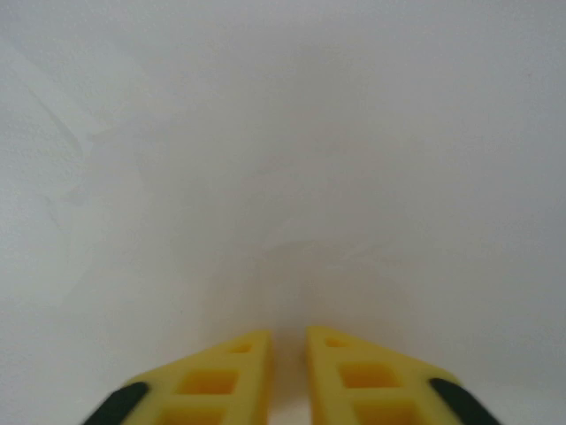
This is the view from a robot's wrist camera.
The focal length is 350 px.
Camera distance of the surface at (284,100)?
Estimated at 9.8 cm.
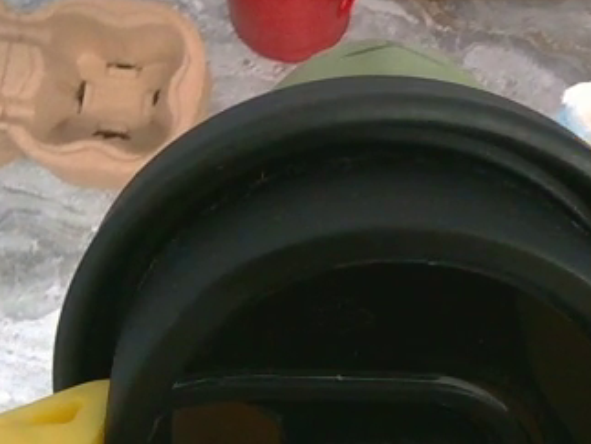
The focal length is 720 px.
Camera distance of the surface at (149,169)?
Estimated at 8.8 cm.
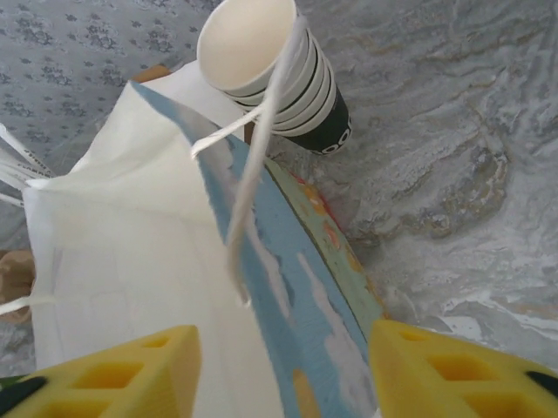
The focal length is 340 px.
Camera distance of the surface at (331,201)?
Estimated at 40.4 cm.
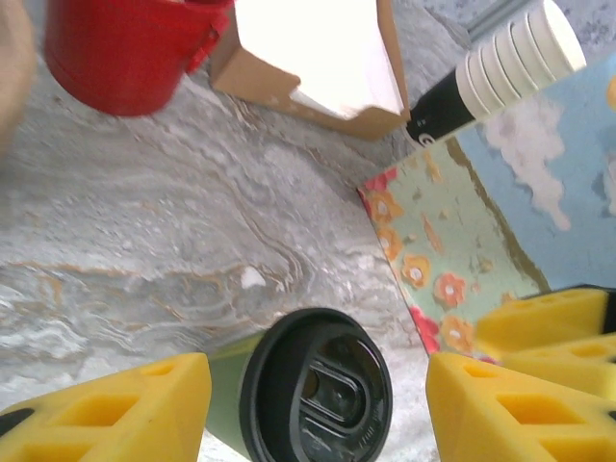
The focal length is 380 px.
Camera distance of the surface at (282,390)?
Estimated at 16.4 cm.
